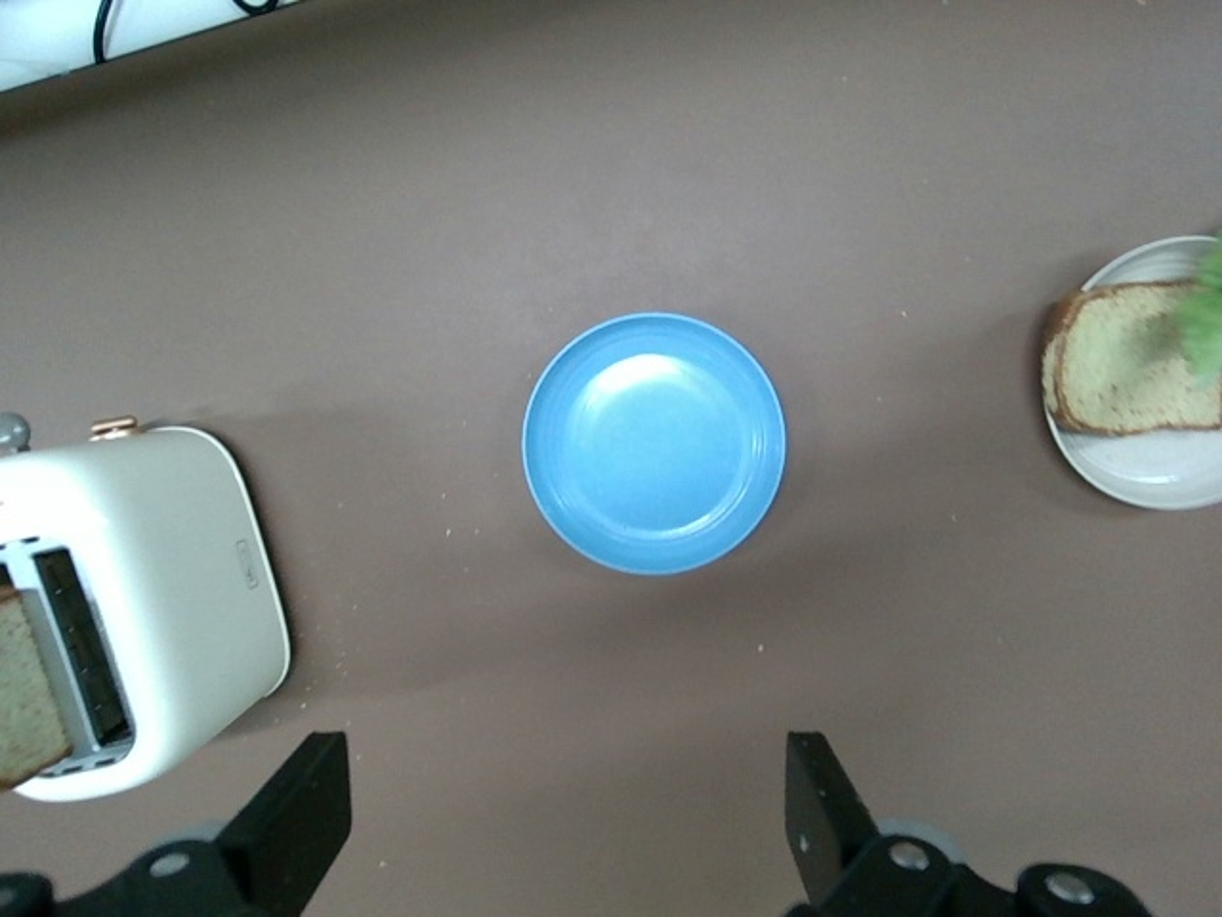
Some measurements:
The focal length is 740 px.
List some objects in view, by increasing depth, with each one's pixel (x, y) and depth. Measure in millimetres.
- white toaster: [138, 560], 458 mm
- bread slice: [1114, 363], 527 mm
- white plate: [1158, 470], 562 mm
- blue plate: [653, 444], 576 mm

